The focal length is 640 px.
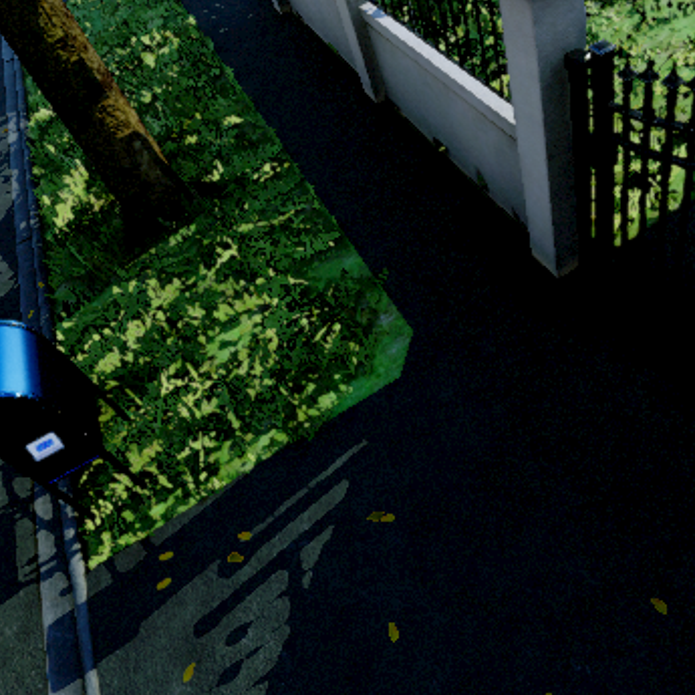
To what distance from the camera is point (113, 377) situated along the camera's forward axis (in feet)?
19.3

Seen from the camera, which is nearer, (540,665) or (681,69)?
(540,665)

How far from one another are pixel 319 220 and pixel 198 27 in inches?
217

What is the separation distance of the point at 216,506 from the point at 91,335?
2356mm

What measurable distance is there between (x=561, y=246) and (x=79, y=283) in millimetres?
4807

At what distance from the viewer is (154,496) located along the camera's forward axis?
5.03 metres

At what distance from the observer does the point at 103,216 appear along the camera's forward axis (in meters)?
7.30

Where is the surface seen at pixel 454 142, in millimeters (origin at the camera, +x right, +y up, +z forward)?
(1007, 1936, 5755)

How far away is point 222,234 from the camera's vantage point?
6419 millimetres

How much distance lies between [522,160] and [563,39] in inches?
40.4

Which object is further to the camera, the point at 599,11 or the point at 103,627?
the point at 599,11

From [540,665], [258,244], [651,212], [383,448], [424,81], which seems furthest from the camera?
[258,244]

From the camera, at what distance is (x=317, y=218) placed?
6.18 m

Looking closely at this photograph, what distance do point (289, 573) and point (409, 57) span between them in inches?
172

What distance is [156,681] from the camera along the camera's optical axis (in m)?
4.27

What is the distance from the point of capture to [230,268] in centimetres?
616

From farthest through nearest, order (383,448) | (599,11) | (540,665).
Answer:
(599,11) > (383,448) > (540,665)

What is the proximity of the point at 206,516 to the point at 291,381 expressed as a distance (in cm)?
110

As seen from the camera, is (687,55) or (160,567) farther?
(687,55)

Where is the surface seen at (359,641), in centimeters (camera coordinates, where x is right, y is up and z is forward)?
(10, -163, 393)

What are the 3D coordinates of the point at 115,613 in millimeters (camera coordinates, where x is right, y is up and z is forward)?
(-1443, -1653, 4613)

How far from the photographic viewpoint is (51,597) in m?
4.87

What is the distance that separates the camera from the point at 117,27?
34.4ft
